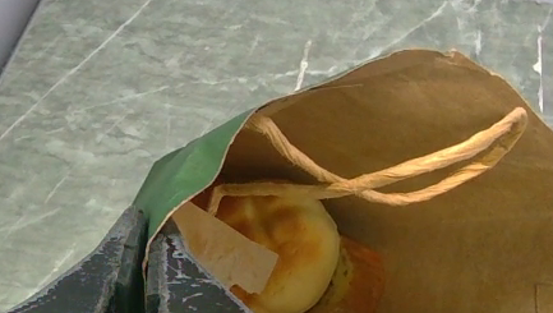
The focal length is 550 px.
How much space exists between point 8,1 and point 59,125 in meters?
0.159

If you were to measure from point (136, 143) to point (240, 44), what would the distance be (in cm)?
15.3

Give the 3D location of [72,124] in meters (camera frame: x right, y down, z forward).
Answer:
(-0.189, -0.030, 0.487)

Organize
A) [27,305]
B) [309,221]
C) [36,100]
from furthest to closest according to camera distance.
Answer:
[36,100] > [309,221] > [27,305]

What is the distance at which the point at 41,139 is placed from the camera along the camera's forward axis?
0.475 meters

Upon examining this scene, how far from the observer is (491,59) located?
0.589 metres

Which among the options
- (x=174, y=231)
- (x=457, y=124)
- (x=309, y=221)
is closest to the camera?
(x=174, y=231)

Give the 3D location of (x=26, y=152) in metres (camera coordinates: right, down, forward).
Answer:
(-0.225, -0.003, 0.468)

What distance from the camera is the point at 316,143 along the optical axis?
0.754 feet

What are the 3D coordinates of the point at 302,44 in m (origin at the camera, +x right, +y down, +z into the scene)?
(0.023, -0.113, 0.567)

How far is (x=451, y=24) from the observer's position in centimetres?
60.4

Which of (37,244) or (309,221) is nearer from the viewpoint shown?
(309,221)

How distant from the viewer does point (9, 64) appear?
0.534m

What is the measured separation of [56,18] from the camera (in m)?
0.544

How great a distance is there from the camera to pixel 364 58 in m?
0.569

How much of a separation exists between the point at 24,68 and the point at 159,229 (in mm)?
459

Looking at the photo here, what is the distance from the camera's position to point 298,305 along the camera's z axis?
0.296m

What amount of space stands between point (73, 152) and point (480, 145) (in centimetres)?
37.5

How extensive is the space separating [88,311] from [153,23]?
1.683ft

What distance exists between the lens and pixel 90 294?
0.277 ft

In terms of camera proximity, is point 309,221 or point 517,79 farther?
point 517,79

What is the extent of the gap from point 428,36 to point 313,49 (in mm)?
119

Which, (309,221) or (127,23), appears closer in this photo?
(309,221)
